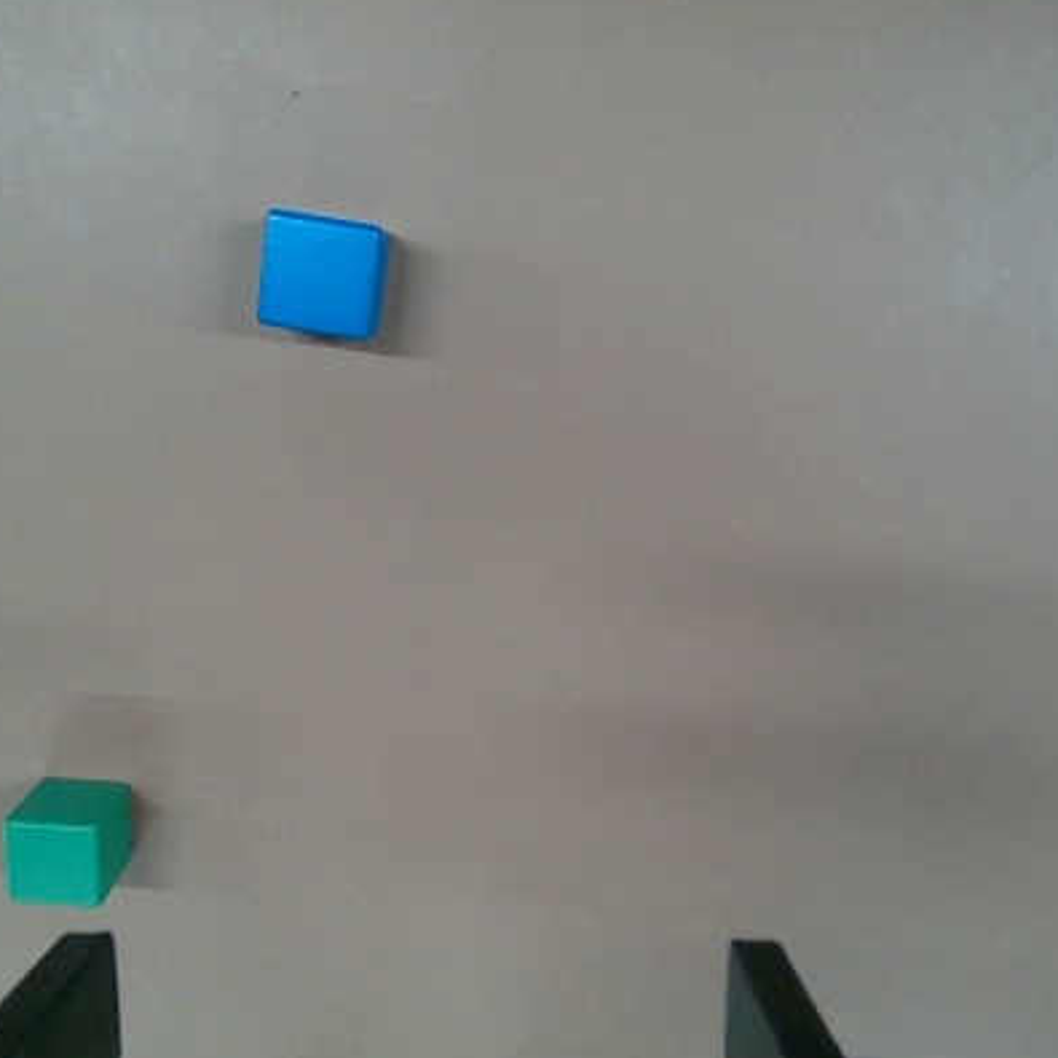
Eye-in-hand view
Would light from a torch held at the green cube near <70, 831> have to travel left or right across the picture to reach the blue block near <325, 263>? right
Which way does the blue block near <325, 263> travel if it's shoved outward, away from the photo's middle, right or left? left
